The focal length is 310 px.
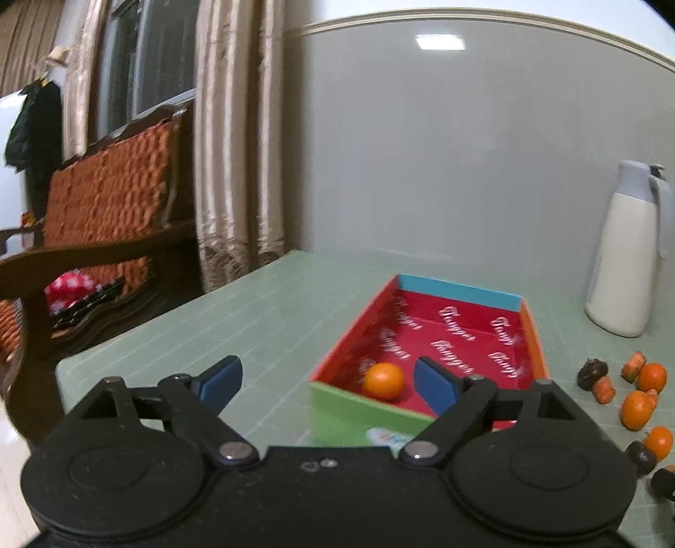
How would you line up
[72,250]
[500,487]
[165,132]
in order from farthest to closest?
[165,132] → [72,250] → [500,487]

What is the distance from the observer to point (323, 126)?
620 mm

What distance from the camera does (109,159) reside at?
84.2 cm

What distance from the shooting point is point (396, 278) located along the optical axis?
0.380 metres

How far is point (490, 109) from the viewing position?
454 millimetres

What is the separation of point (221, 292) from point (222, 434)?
42.7 centimetres

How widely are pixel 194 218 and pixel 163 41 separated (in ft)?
3.205

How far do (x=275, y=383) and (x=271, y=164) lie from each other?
19.21 inches

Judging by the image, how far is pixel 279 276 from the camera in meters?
0.537

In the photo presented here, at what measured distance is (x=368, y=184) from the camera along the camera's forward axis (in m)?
0.617

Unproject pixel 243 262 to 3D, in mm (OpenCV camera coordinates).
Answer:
(-187, -49, 651)

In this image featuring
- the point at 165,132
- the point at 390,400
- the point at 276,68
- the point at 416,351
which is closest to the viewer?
the point at 390,400

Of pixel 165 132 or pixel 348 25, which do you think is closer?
pixel 348 25

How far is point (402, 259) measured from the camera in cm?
63.2

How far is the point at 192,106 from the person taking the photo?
631 millimetres

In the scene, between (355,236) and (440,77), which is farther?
(355,236)

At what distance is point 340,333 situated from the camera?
0.366m

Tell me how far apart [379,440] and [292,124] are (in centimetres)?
67.4

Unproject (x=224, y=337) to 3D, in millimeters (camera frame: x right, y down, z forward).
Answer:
(-124, 60, 348)

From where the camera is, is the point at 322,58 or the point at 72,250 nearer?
the point at 72,250

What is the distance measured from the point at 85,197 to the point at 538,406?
1.435m

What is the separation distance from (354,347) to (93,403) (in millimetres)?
220

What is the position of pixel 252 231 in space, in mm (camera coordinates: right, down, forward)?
(-170, -117, 663)
